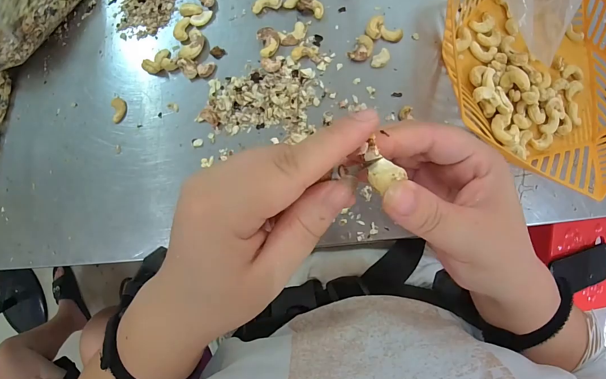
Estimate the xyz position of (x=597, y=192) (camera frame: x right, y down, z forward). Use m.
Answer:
(0.263, -0.006, 0.231)

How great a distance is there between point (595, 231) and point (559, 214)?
1.248 ft

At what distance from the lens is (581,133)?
0.920 ft

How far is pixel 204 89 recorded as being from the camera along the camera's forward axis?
0.299 m

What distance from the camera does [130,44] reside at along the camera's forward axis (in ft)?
0.990

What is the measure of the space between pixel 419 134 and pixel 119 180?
277mm

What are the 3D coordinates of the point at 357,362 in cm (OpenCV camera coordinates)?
(2.9, 9.2, 16.9)

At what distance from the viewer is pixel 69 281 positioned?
987mm

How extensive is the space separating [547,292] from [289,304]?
0.191 metres

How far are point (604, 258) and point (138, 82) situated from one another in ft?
2.675

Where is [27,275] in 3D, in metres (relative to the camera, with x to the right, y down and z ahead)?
(-1.049, 0.281, 0.976)

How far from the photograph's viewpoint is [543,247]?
51.1cm

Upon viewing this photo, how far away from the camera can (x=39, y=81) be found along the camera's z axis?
1.003 feet

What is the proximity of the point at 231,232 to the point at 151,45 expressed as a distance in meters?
0.263

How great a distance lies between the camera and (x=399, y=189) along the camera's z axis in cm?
13.1

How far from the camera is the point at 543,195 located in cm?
29.0

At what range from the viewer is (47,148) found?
1.001 feet
